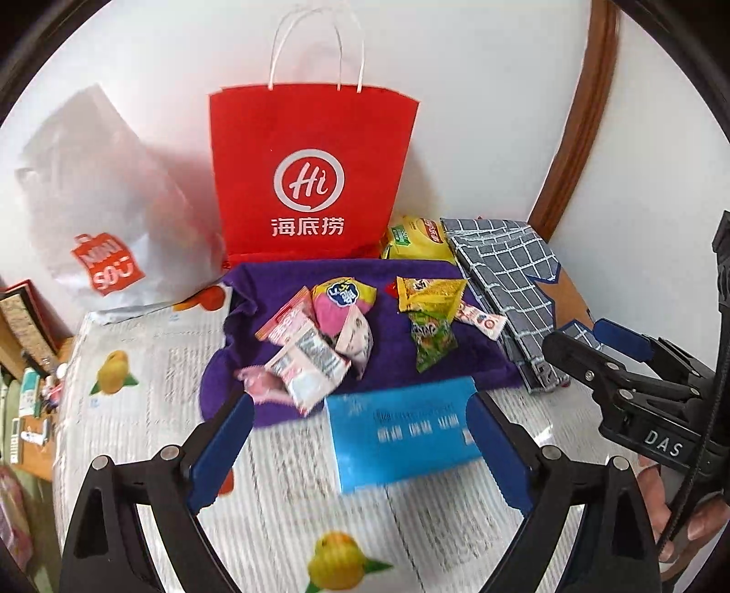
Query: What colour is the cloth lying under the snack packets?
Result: The cloth under the snack packets is purple.
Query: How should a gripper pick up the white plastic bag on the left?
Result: Gently, by its gathered top
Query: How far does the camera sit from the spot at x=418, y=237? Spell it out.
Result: four hundred fifty-two millimetres
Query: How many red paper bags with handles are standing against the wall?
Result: Just one
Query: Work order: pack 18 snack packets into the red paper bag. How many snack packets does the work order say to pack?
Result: The work order says to pack 18 snack packets.
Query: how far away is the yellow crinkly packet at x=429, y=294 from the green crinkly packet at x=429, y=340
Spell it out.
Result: fifty-five millimetres
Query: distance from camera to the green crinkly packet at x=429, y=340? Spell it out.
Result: three hundred thirty millimetres
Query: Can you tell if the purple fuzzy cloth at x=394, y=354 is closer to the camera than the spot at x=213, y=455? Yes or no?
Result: no
